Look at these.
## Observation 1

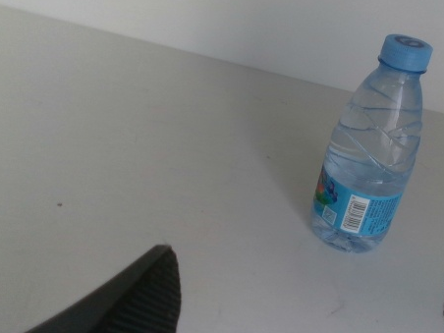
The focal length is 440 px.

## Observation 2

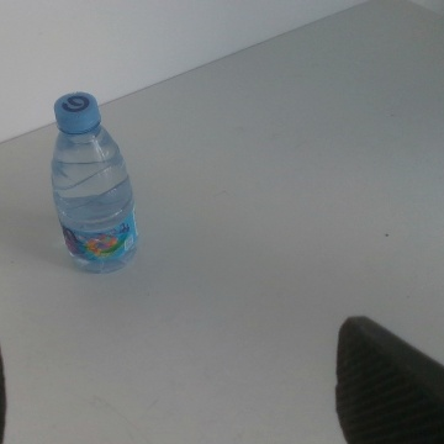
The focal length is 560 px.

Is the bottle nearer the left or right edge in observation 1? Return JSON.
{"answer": "right"}
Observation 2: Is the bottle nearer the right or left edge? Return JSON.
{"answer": "left"}
